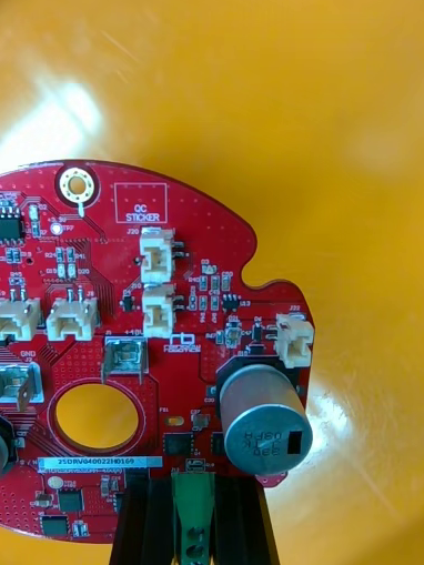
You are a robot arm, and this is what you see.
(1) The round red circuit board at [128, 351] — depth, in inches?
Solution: 3.6 in
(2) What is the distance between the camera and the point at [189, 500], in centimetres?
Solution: 9.4 cm
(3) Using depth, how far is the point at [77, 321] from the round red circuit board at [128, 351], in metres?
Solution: 0.013 m
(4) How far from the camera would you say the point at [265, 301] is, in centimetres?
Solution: 9.2 cm
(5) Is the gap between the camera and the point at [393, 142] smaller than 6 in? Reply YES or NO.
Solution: YES
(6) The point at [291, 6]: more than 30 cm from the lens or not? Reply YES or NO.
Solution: NO
